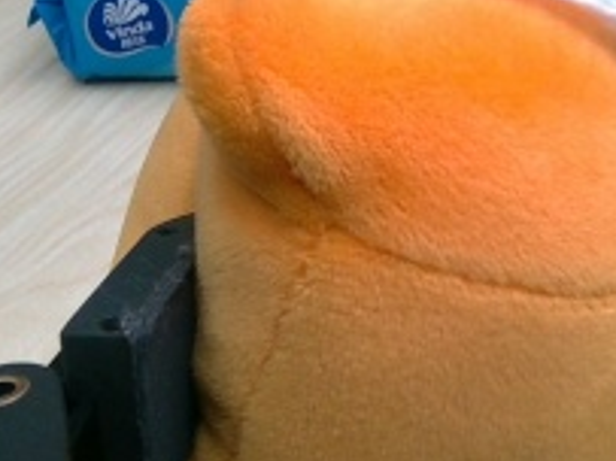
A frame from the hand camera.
Prompt: Can you tell how far the spot at <380, 62> is from the camera? Roughly is fine. Say it as you would aloud.
Response: Seven centimetres.

Prompt: depth from camera for the spot at <362, 295>
Roughly is fine. Say it as you would aloud.
Response: Seven centimetres.

Prompt: What depth does the camera see the spot at <207, 286> at? Roughly is fine. Say it as you would aloud.
Response: Eight centimetres.

Prompt: How far apart, point to point, are the spot at <226, 286> and the spot at <380, 62>? Roughly is fine. Say it as you would aloud.
Response: Three centimetres.

